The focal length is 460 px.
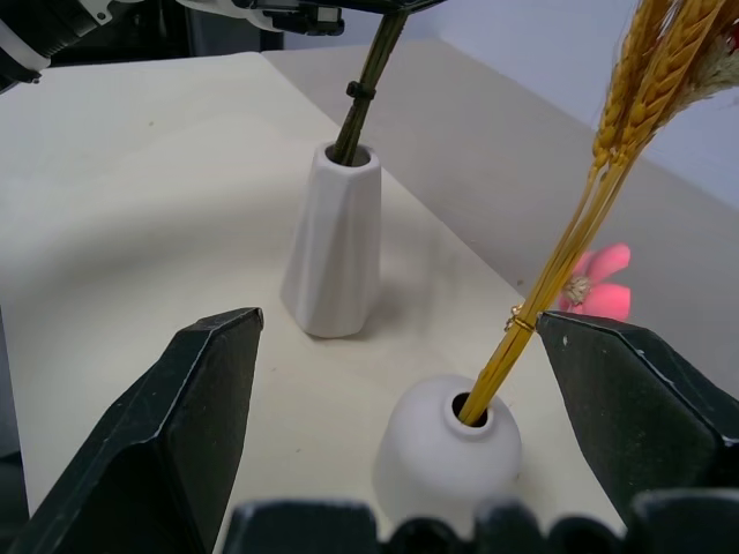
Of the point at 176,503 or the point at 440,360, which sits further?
the point at 440,360

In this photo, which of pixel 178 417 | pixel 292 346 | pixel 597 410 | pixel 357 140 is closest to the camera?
pixel 178 417

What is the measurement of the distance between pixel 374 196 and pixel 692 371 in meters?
0.241

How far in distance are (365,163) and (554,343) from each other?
0.218 metres

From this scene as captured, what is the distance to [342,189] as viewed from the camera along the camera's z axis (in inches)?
10.92

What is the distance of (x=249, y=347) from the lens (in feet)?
0.308

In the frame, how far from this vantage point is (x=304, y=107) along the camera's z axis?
652 mm

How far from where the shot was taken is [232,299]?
0.373 meters

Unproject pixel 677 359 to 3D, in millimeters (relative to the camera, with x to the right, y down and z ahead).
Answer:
(48, 13, 70)

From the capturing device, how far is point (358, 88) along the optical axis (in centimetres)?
25.6

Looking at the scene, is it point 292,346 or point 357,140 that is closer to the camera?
point 357,140

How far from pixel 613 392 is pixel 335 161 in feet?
0.782

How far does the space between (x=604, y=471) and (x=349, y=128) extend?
236 mm

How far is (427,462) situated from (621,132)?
0.545ft

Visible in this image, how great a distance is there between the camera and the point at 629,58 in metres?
0.155

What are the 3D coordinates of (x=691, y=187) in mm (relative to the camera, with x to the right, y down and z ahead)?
(446, -124, 617)

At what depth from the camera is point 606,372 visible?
0.078 meters

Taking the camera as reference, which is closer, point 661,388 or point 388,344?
point 661,388

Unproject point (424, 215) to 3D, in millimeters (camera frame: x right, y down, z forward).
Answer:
(65, -69, 503)

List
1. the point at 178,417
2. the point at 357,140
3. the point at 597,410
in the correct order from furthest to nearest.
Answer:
the point at 357,140, the point at 597,410, the point at 178,417

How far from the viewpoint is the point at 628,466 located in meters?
0.072

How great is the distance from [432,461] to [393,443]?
0.086 ft

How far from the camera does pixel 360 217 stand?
11.57 inches
